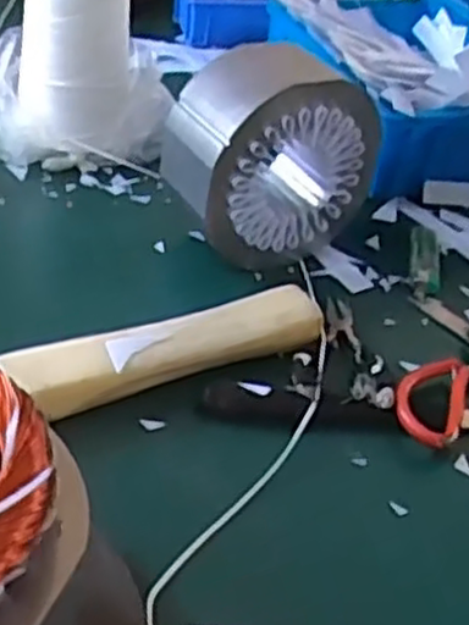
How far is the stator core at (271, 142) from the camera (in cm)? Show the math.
Edges: (269, 42), (269, 269)
Actual size ~ 16.9 cm
Apparent size = 269 - 42 = 227 px
Focal length ~ 880 px
Distance from the camera = focal length * actual size / apparent size = 880 * 16.9 / 227 = 65.5 cm
